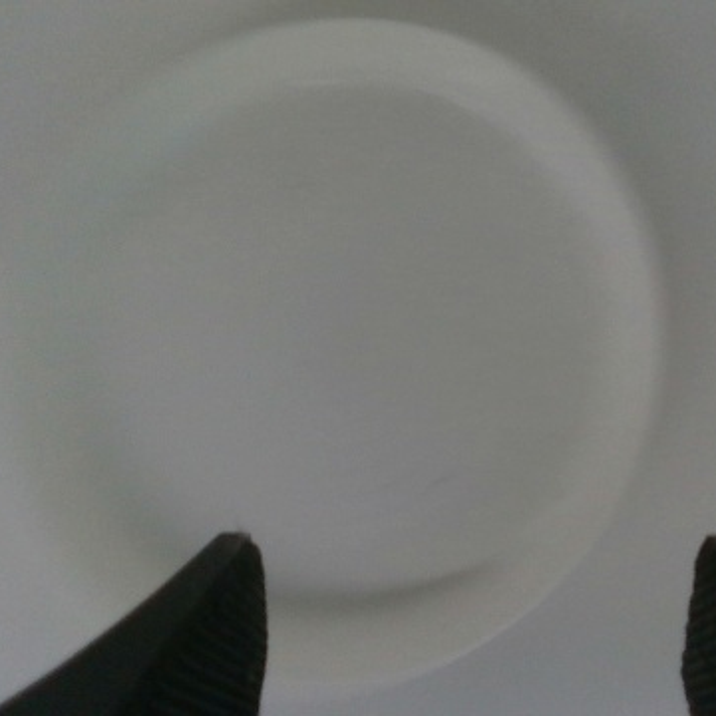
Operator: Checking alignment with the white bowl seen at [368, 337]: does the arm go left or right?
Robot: Pretty sure it's left.
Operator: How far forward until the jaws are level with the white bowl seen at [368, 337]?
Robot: About 16 cm along the axis.
